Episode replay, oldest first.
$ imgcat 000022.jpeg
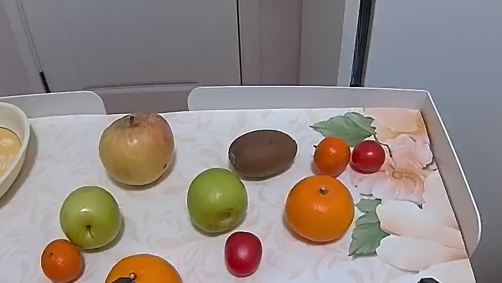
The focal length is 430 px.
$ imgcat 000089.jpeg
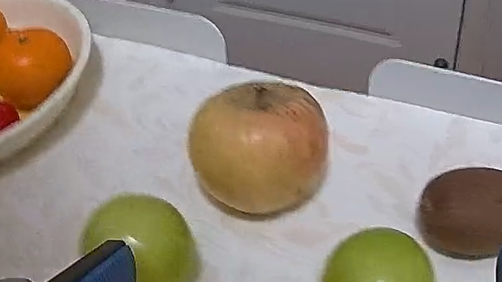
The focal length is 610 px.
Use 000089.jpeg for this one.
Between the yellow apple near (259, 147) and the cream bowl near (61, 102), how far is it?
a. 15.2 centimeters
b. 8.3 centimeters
a.
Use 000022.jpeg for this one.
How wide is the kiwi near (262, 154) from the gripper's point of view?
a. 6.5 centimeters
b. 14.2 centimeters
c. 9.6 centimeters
a.
